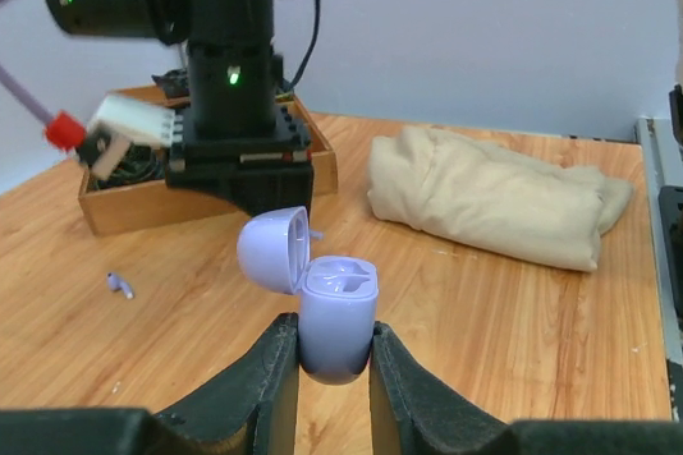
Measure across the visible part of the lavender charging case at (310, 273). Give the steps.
Real size ≈ 4.8 cm
Edge pixels: (272, 211), (366, 361)
Size in pixels = sqrt((366 - 272)^2 + (361 - 211)^2) = 177 px
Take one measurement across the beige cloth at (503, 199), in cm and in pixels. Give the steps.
Real size ≈ 23.2 cm
Edge pixels: (368, 165), (611, 227)
Size in pixels = sqrt((611 - 368)^2 + (227 - 165)^2) = 251 px
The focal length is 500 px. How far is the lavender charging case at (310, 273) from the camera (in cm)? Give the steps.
Distance = focal length * real size / size in pixels = 500 * 4.8 / 177 = 13.6 cm
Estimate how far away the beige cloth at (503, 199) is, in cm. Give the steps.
Distance = focal length * real size / size in pixels = 500 * 23.2 / 251 = 46.2 cm
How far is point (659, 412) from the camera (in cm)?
30.9
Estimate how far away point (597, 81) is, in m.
0.665
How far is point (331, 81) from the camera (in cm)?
81.9
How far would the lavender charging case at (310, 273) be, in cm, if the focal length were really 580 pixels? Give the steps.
Distance = focal length * real size / size in pixels = 580 * 4.8 / 177 = 15.7 cm
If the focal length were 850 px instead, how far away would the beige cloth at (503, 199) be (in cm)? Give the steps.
Distance = focal length * real size / size in pixels = 850 * 23.2 / 251 = 78.6 cm
